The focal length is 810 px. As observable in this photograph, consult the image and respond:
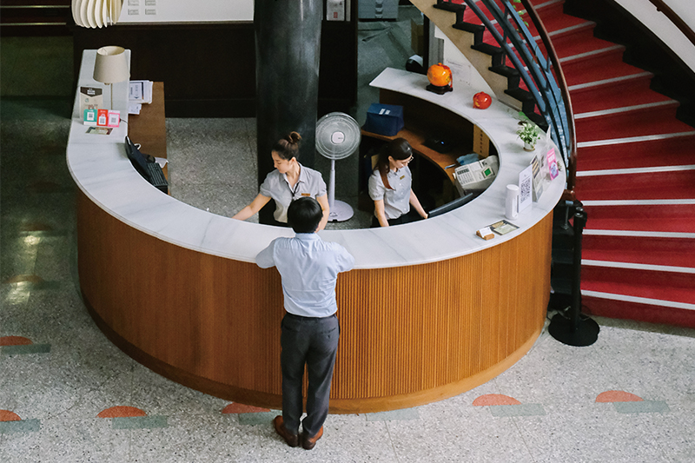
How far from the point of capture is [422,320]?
4758 mm

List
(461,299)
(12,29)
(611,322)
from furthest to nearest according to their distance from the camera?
(12,29)
(611,322)
(461,299)

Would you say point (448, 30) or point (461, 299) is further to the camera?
point (448, 30)

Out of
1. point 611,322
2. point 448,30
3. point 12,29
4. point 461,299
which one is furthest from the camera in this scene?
point 12,29

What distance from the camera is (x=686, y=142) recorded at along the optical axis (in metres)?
6.91

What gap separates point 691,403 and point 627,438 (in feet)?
2.02

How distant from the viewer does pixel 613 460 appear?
4594 mm

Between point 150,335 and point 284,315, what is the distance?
43.3 inches

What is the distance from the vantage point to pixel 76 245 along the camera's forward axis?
6.74 metres

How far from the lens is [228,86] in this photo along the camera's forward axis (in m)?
9.68

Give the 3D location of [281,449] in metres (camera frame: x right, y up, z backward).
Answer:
(-0.37, -1.24, -4.62)

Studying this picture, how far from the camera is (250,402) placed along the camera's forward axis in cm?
496

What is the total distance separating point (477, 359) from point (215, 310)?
1665 millimetres

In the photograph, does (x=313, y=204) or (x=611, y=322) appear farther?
(x=611, y=322)

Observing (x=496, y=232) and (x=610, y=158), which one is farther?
(x=610, y=158)

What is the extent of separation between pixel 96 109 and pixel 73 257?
121 cm

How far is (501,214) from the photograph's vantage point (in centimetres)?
520

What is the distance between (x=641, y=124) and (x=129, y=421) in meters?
4.95

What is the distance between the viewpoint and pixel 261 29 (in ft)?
18.9

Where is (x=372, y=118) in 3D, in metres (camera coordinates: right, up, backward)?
(0.24, 1.08, -7.72)

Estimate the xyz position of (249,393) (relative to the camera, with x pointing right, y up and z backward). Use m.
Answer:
(-0.60, -0.99, -4.94)

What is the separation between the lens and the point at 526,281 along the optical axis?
522 cm

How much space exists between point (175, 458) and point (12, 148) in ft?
17.2
